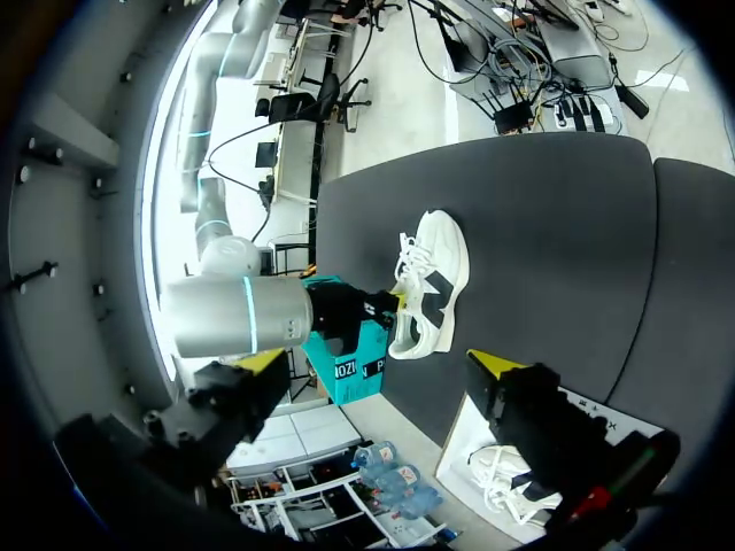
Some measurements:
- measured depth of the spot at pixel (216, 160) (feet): 8.0
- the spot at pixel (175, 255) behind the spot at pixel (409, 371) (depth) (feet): 6.2
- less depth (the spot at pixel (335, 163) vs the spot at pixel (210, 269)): spot at pixel (210, 269)
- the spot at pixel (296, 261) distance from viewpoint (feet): 11.1
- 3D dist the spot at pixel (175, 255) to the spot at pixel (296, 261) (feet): 6.0
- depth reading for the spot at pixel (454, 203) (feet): 1.4
